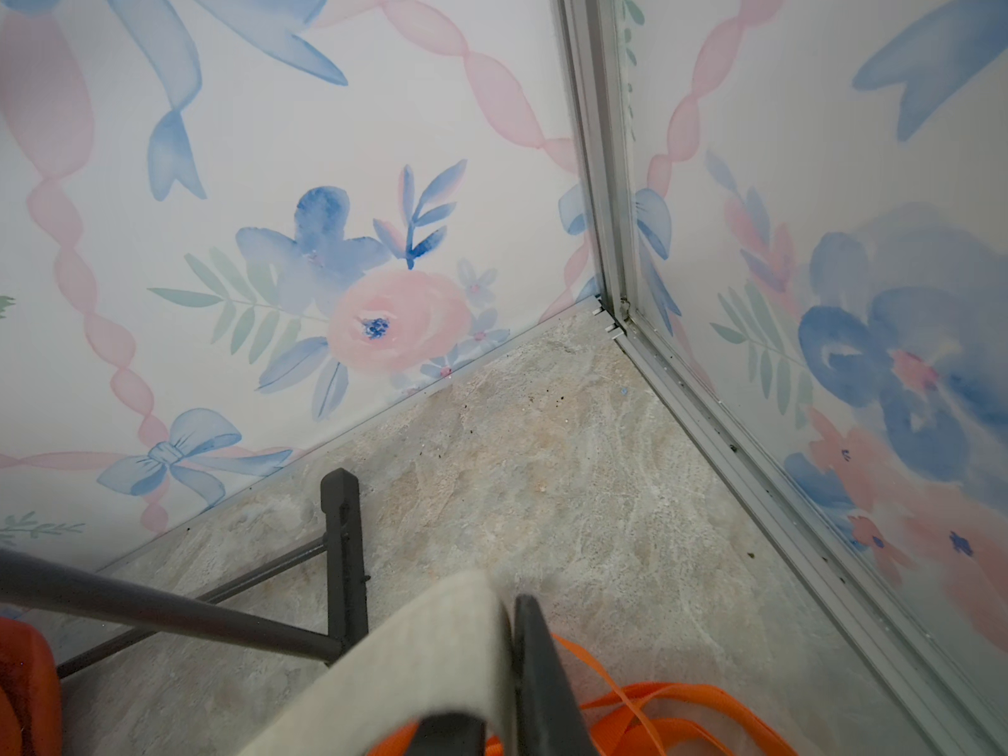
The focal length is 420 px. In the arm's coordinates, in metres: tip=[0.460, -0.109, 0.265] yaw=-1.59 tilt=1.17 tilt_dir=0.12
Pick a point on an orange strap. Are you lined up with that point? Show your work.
Orange strap: pixel (625, 733)
Where the gripper would land, going straight down: (618, 702)
Error right in the image ≈ 0.003 m
Error up in the image ≈ -0.014 m
Image right, in the arm's axes = (cos(yaw), sin(yaw)) = (cos(-1.59), sin(-1.59)) = (-0.019, -1.000)
Image up, in the arm's axes = (-sin(yaw), cos(yaw)) = (1.000, -0.019)
Move = error right * image right + error up * image up = 0.003 * (-0.019, -1.000) + (-0.014) * (1.000, -0.019) = (-0.014, -0.003) m
Goal = tip + move = (0.460, -0.109) + (-0.014, -0.003) = (0.446, -0.112) m
Length of the move = sqrt((-0.014)^2 + (-0.003)^2) = 0.014 m
Lined up (within 0.02 m)? 0.014 < 0.02, so yes
